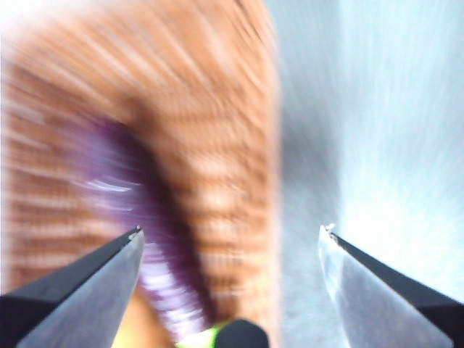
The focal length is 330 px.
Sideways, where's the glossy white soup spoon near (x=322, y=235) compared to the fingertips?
I don't see any glossy white soup spoon in this image.
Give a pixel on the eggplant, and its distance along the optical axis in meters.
(x=138, y=218), 0.183 meters
